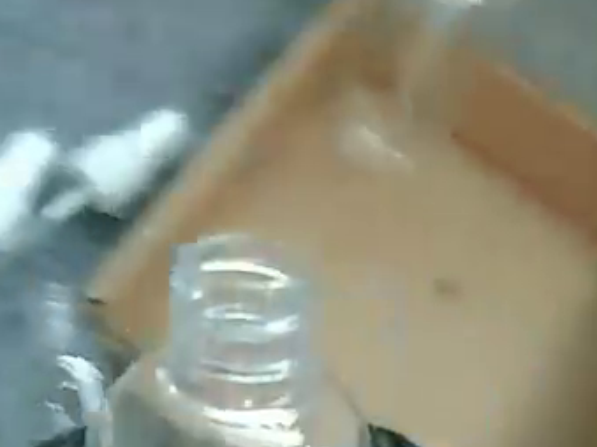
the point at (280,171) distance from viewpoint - 28.9 cm.
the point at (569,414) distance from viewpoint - 26.8 cm.
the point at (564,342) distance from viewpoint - 28.0 cm.
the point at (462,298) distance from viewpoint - 28.0 cm.
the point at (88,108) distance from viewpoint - 28.7 cm.
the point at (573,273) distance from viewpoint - 29.2 cm.
